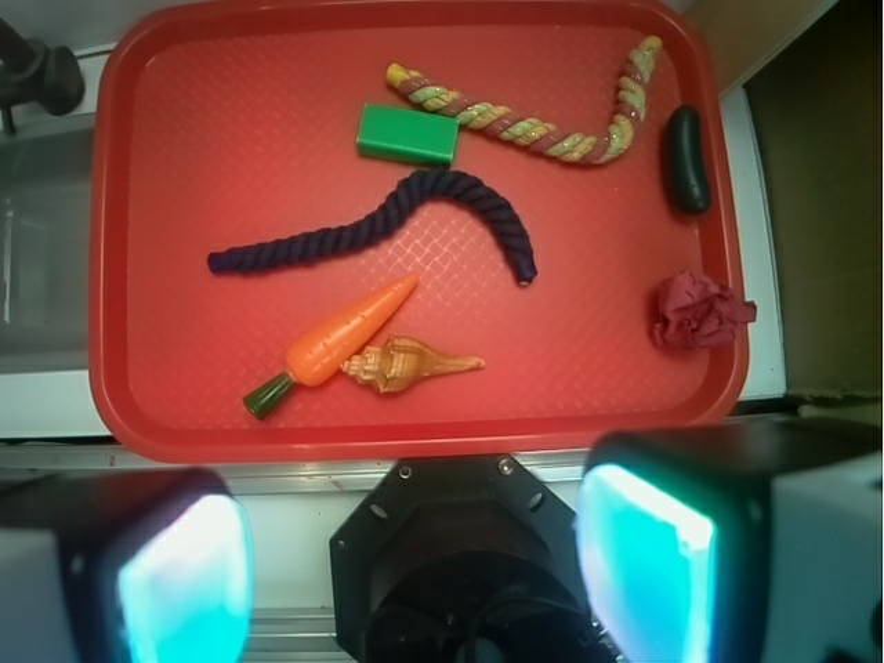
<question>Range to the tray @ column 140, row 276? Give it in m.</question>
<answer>0.288 m</answer>
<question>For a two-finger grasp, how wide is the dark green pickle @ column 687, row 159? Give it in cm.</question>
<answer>2.3 cm</answer>
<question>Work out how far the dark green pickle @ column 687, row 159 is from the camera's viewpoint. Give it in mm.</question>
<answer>282 mm</answer>
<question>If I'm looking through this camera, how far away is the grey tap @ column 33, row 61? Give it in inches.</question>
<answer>10.4 in</answer>
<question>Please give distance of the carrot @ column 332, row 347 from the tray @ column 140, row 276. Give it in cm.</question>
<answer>14.0 cm</answer>
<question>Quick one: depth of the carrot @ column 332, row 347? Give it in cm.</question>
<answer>26.5 cm</answer>
